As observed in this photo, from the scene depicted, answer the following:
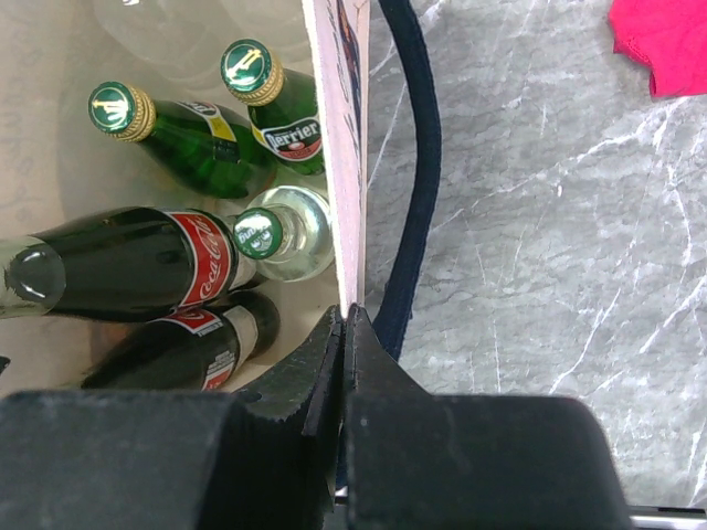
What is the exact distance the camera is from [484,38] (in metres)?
0.37

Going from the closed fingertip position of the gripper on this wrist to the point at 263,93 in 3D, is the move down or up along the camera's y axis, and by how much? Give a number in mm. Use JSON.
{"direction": "up", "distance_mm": 99}

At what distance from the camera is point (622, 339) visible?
1.223 ft

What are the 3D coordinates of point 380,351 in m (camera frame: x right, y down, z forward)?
(0.004, 0.021, 0.100)

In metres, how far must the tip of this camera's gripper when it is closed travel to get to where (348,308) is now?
0.02

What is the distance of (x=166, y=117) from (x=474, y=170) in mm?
248

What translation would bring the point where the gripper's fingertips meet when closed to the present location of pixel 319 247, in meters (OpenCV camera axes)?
(-0.021, -0.027, 0.119)

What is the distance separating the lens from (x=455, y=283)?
15.08 inches

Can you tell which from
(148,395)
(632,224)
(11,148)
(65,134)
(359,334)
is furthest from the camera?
(632,224)

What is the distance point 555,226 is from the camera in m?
0.37

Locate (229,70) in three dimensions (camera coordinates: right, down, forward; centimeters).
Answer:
(-6.3, -9.0, 20.1)

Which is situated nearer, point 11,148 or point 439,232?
point 11,148

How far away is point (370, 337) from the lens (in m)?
0.11

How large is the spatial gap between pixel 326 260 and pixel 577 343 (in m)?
0.24

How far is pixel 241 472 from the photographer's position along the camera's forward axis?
38 millimetres

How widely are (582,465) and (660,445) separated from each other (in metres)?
0.45

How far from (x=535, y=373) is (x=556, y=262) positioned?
0.10 meters

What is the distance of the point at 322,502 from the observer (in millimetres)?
75

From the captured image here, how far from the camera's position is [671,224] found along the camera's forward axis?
36.3cm

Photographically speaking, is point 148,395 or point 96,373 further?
point 96,373

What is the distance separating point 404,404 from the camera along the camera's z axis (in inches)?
1.29

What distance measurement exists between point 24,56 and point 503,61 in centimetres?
33.4

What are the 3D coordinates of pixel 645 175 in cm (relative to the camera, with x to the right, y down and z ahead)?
(23.9, -7.4, 36.2)

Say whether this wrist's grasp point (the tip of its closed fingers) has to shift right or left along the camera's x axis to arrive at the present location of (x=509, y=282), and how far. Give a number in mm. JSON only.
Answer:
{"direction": "right", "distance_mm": 134}

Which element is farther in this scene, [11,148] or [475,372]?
[475,372]

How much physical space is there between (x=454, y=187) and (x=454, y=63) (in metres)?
0.11

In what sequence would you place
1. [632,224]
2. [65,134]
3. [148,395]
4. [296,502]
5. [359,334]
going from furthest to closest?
[632,224] > [65,134] > [359,334] > [296,502] > [148,395]
